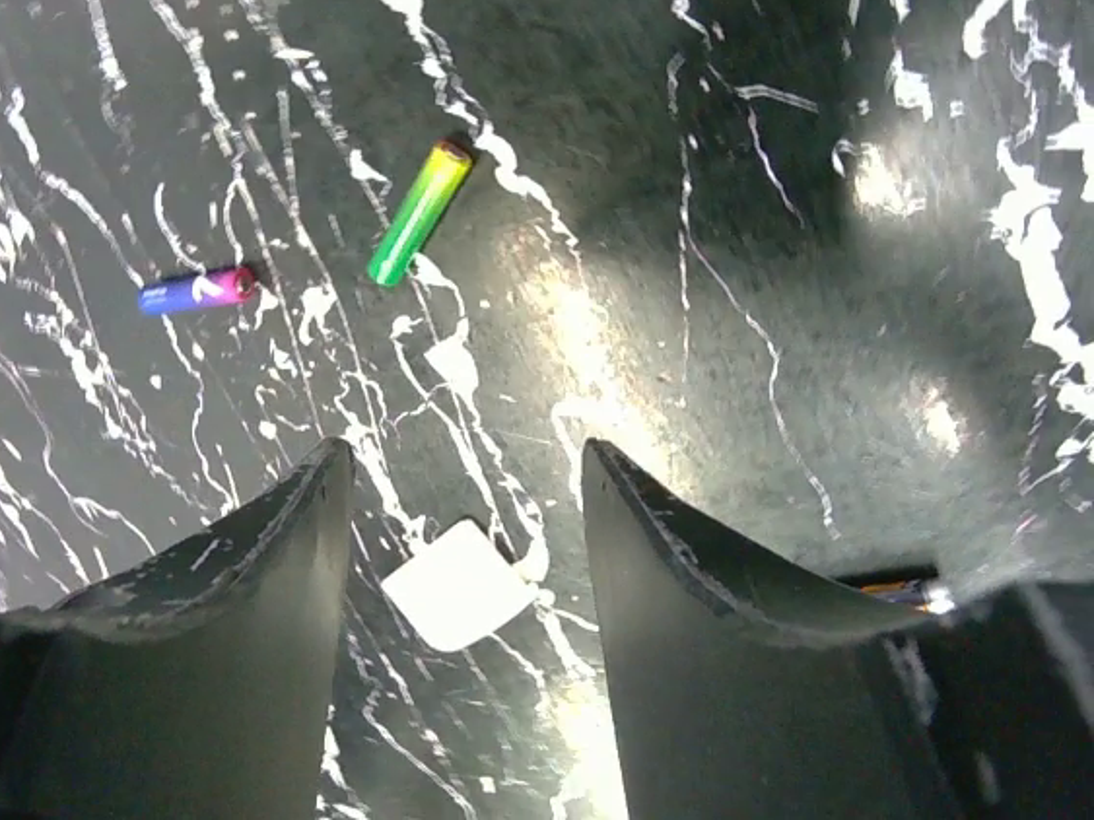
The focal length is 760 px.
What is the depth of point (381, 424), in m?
0.248
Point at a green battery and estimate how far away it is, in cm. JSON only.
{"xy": [447, 164], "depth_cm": 19.8}
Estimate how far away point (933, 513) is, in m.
0.193
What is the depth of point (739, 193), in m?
0.181
